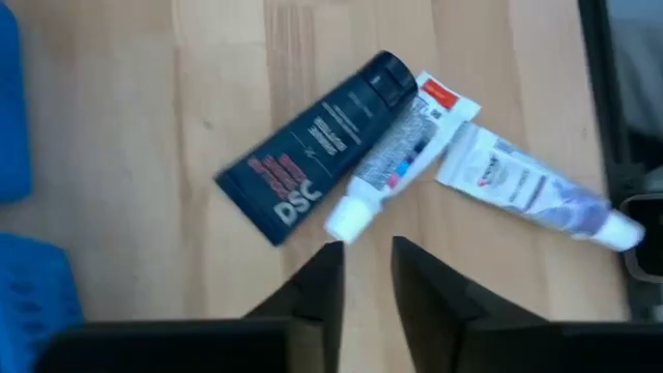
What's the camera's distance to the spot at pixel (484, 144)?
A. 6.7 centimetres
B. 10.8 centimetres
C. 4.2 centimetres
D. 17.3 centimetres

D

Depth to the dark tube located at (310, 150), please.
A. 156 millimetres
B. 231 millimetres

A

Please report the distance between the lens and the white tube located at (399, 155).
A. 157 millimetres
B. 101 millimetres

A

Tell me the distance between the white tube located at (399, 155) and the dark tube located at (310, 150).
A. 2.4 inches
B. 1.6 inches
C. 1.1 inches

B

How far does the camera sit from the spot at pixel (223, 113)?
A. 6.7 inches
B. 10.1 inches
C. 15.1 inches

A

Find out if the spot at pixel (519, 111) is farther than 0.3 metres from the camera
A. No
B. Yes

A

